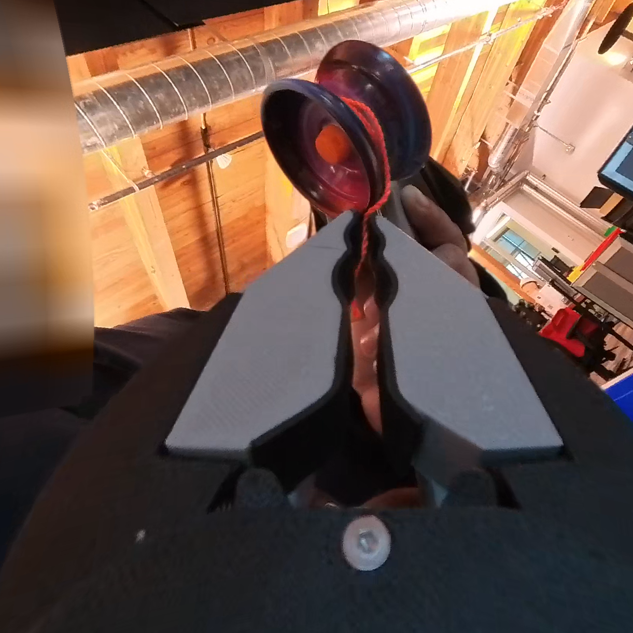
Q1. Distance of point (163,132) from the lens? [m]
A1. 2.75 metres

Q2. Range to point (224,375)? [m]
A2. 0.08 metres

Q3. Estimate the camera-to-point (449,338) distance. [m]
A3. 0.08 metres

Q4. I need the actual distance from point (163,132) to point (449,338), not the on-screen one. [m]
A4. 3.12 metres

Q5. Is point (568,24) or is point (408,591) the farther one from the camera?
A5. Point (568,24)

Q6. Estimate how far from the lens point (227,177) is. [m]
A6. 3.46 metres

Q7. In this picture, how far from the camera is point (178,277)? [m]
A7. 3.41 metres

